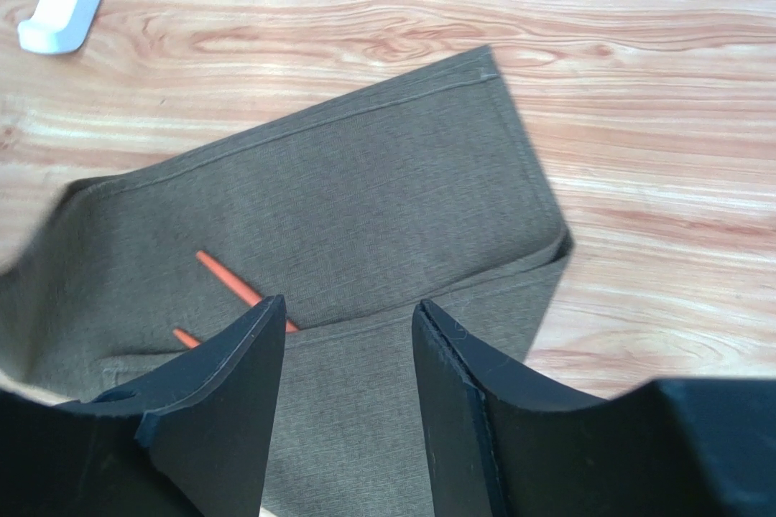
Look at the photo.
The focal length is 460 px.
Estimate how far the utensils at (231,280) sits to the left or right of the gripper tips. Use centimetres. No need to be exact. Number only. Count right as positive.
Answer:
-8
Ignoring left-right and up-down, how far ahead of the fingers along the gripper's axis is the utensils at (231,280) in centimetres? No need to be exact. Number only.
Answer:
10
